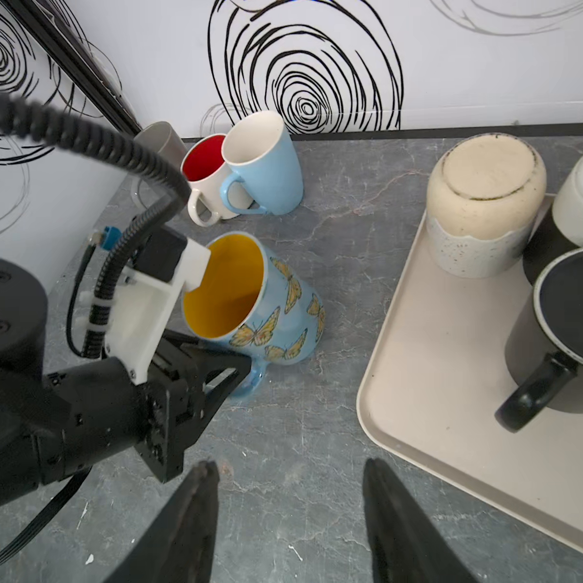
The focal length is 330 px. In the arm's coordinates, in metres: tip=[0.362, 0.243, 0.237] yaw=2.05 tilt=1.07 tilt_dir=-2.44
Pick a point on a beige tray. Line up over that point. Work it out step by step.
Beige tray: pixel (440, 454)
Where the gripper would land: (387, 493)
Gap right in the picture ≈ 0.048 m
Gap up in the picture ≈ 0.025 m
Picture right, in the arm's axes = (cos(yaw), sin(yaw)) = (cos(2.05), sin(2.05)) = (-0.461, 0.887)
Picture up, in the arm's axes = (-sin(yaw), cos(yaw)) = (-0.887, -0.461)
Move = gap right · picture right + gap up · picture up = 0.048 · (-0.461, 0.887) + 0.025 · (-0.887, -0.461) = (-0.044, 0.031) m
Target = tip + move = (0.362, 0.243) + (-0.044, 0.031) = (0.318, 0.274) m
Length of the move = √((-0.044)² + 0.031²) = 0.054 m
Lined up before the move (within 0.02 m)? 0.054 ≥ 0.02, so no
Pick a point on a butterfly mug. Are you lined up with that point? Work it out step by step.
Butterfly mug: pixel (282, 308)
Where the gripper would land: (387, 493)
Gap right in the picture ≈ -0.047 m
Gap up in the picture ≈ 0.117 m
Picture right, in the arm's axes = (cos(yaw), sin(yaw)) = (cos(2.05), sin(2.05)) = (-0.461, 0.887)
Picture up, in the arm's axes = (-sin(yaw), cos(yaw)) = (-0.887, -0.461)
Move = gap right · picture right + gap up · picture up = -0.047 · (-0.461, 0.887) + 0.117 · (-0.887, -0.461) = (-0.082, -0.096) m
Target = tip + move = (0.362, 0.243) + (-0.082, -0.096) = (0.280, 0.147) m
Length of the move = √((-0.082)² + (-0.096)²) = 0.126 m
Lined up (within 0.02 m)? 0.126 ≥ 0.02, so no
